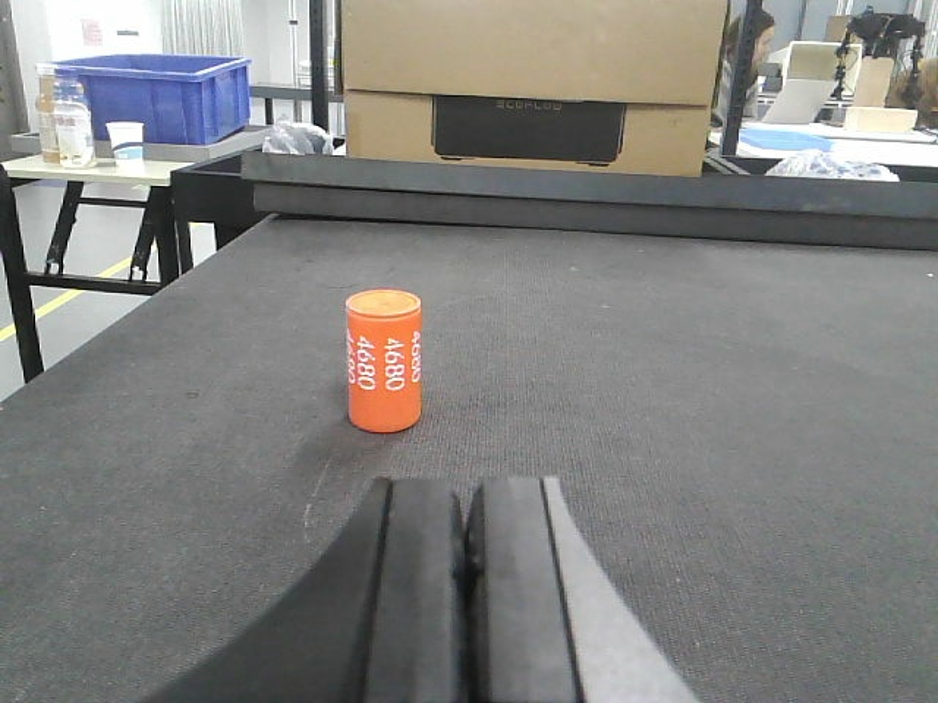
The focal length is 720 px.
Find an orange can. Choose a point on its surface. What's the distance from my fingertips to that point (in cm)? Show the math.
Where the fingertips would meet: pixel (456, 499), depth ≈ 12.0 cm
Orange can: pixel (383, 318), depth ≈ 42.2 cm
Ahead = object depth - fingertip depth = 42.2 - 12.0 = 30.2 cm
Right of the fingertips ≈ -4.2 cm
Down from the fingertips ≈ -3.0 cm
Total distance = sqrt(ahead^2 + right^2 + down^2) = sqrt(30.2^2 + (-4.2)^2 + (-3.0)^2) = 30.6 cm
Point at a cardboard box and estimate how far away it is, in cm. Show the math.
Position in the image: (538, 84)
Edge pixels: (346, 87), (713, 87)
Apparent size = 713 - 346 = 367 px
True size ≈ 45.9 cm
Distance from the camera = focal length * true size / apparent size = 720 * 45.9 / 367 = 90.0 cm
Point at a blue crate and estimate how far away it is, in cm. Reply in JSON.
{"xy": [186, 98], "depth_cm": 150.7}
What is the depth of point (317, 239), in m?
0.883
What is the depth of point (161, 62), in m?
1.840
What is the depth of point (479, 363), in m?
0.553
